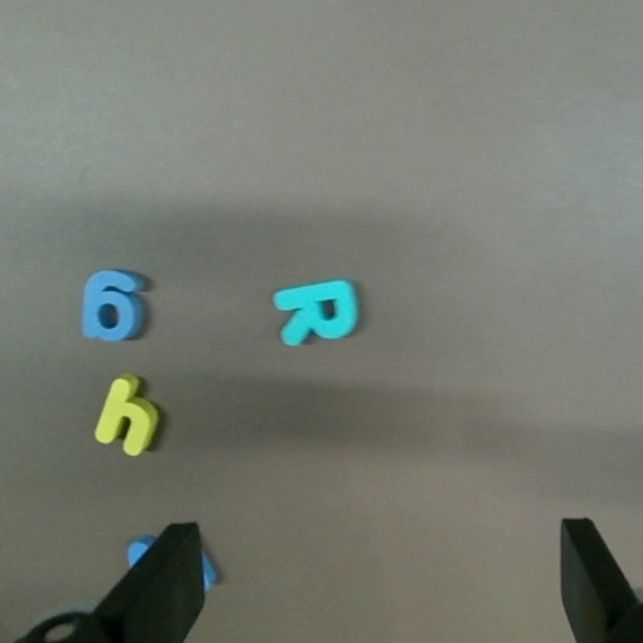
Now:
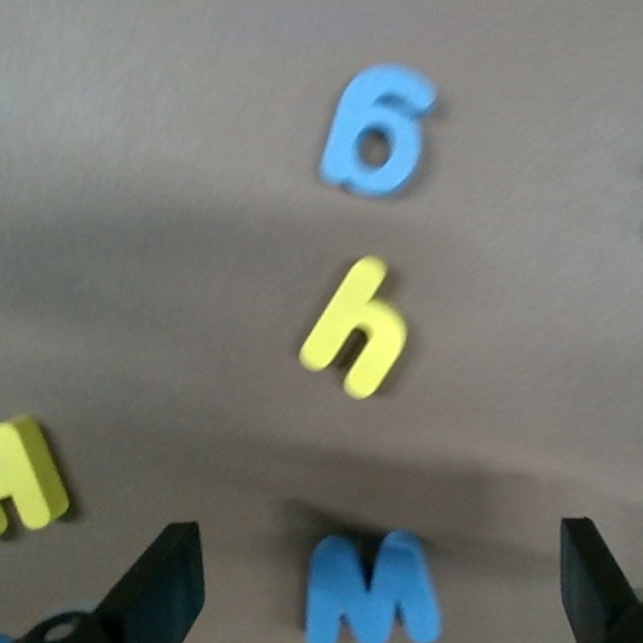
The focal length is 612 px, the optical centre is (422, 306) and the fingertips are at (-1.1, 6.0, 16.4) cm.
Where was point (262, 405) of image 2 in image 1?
[83, 467]
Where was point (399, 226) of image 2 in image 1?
[138, 355]
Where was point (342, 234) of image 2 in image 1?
[106, 365]
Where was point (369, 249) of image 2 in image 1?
[124, 371]
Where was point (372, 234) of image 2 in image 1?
[124, 362]
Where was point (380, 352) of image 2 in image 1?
[138, 428]
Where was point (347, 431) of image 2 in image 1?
[132, 474]
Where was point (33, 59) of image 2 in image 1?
out of view
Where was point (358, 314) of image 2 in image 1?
[122, 408]
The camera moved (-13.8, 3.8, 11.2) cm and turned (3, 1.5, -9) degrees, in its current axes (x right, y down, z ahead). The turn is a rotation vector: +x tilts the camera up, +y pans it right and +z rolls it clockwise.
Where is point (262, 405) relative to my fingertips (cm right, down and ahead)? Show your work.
Match in image 1: (83, 467)
Lens distortion: small
Without the rotation = (83, 467) rotated by (-3, -1.5, 9) degrees = (33, 446)
Parallax in x = 33 - 262 = -229 px
Pixels from centre = 33 - 422 = -389 px
Depth = (focal length * move right - pixels from centre * move ahead) / parallax = (612 * (-13.8) - (-389) * 11.2) / (-229) = (-8445.6 - (-4356.8)) / (-229) = -4088.8 / (-229) = 17.9 cm
Right of the camera = (x - centre x) * depth / focal length = (262 - 422) * 17.9 / 612 = -4.7 cm
Down from the camera = (y - centre y) * depth / focal length = (405 - 306) * 17.9 / 612 = 2.9 cm
From the fingertips = (right, down, depth) - fingertips = (-4.7, 2.9, 17.9) - (-1.1, 6.0, 16.4) = (-3.6, -3.1, 1.5) cm
If I closed now, would that point be between the fingertips? no
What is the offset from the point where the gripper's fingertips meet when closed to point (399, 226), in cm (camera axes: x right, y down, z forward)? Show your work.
Match in image 1: (138, 355)
Lens distortion: small
Without the rotation = (138, 355) rotated by (-3, -1.5, 9) degrees = (110, 341)
Parallax in x = 110 - 399 = -289 px
Pixels from centre = 110 - 422 = -312 px
Depth = (focal length * move right - pixels from centre * move ahead) / parallax = (612 * (-13.8) - (-312) * 11.2) / (-289) = (-8445.6 - (-3494.4)) / (-289) = -4951.2 / (-289) = 17.1 cm
Right of the camera = (x - centre x) * depth / focal length = (399 - 422) * 17.1 / 612 = -0.6 cm
Down from the camera = (y - centre y) * depth / focal length = (226 - 306) * 17.1 / 612 = -2.2 cm
From the fingertips = (right, down, depth) - fingertips = (-0.6, -2.2, 17.1) - (-1.1, 6.0, 16.4) = (0.5, -8.2, 0.7) cm
If I closed now, would that point be between the fingertips? no
